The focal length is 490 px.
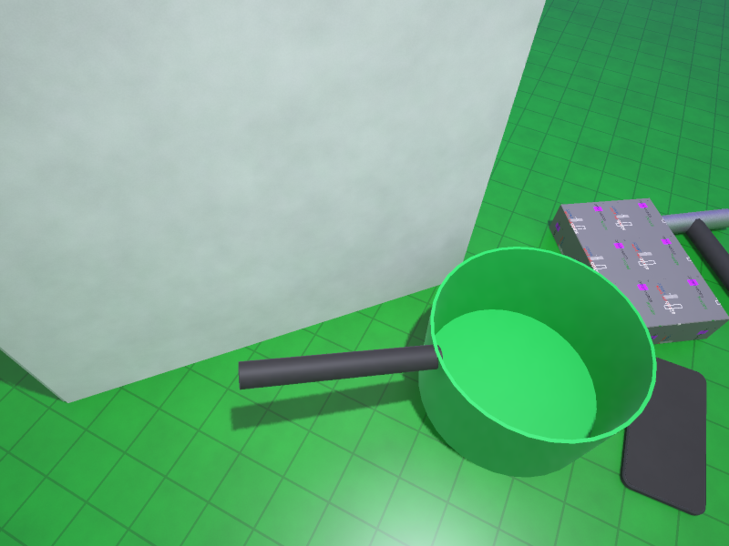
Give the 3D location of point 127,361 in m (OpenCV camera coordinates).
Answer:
(-0.238, 0.089, 0.486)

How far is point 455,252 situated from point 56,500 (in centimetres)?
46.8

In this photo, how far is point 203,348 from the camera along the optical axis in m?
0.520

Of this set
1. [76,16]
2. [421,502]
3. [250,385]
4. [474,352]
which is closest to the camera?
[76,16]

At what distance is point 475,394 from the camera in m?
0.519

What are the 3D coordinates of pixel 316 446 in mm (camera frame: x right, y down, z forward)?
(-48, 173, 485)

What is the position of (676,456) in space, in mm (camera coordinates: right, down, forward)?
(310, 182, 482)

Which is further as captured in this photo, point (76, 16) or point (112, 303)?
point (112, 303)

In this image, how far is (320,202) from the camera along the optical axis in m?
0.415

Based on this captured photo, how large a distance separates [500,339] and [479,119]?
0.262 meters

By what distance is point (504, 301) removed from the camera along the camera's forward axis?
57.0cm

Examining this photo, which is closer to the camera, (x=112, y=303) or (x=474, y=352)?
(x=112, y=303)

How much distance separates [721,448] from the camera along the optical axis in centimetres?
49.7

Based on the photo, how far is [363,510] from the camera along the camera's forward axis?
451mm

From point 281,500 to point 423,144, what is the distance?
1.145ft

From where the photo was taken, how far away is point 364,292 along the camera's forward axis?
0.556 meters

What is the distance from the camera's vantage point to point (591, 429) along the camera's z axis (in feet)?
1.642

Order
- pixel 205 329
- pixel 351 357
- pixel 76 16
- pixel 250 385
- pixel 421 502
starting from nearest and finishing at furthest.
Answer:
pixel 76 16 < pixel 250 385 < pixel 351 357 < pixel 421 502 < pixel 205 329

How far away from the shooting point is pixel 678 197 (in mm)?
716

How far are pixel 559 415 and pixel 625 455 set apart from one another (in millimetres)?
69

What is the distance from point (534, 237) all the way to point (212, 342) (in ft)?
1.427

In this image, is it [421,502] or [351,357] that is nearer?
[351,357]

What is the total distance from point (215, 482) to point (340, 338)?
194 mm
